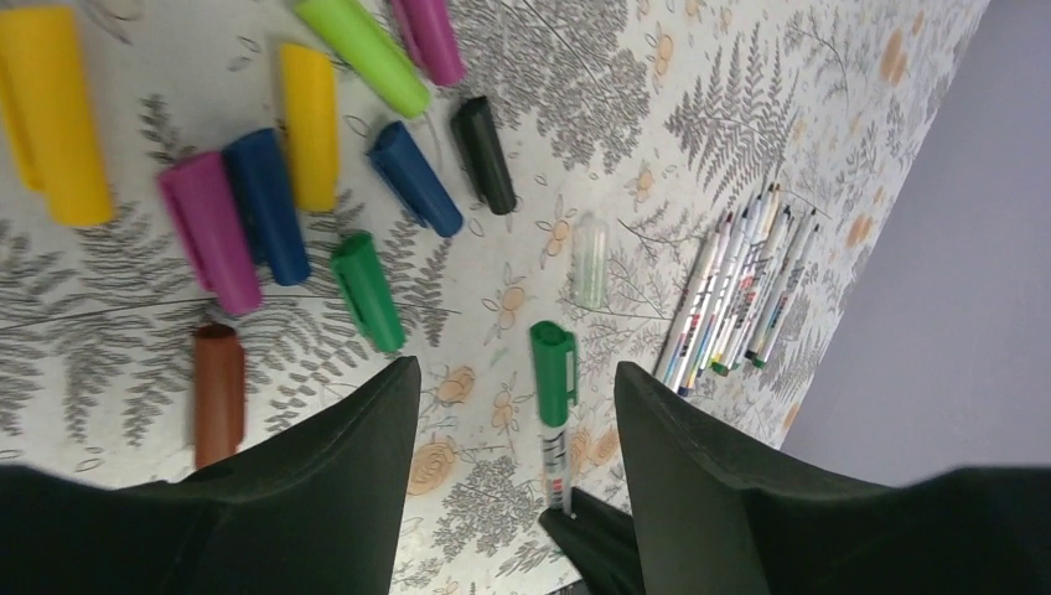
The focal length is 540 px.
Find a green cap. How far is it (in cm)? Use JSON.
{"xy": [553, 341], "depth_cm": 15.8}
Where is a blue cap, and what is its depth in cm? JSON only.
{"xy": [399, 164], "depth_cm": 15.8}
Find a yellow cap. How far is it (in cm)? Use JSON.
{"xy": [307, 71], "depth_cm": 13.1}
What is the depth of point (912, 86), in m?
0.518
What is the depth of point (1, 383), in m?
0.120
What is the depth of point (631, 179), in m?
0.256
